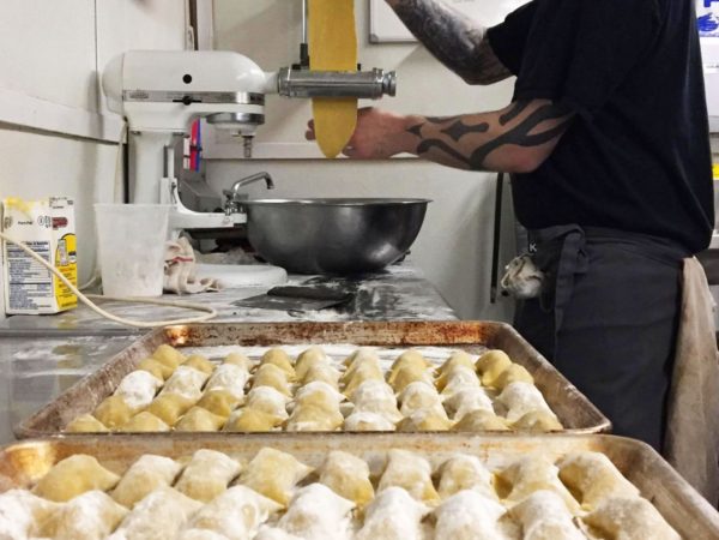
What length does the stand mixer have in feet?
Roughly 1.4 feet at its longest.
Can u tell how long the metal bowl seen at (x=333, y=232) is
Measure in feet.
Probably 1.0 feet.
Please tell me the depth of the cloth rag seen at (x=183, y=270) as seen from the camera. Measure in feet.
I'd say 6.0 feet.
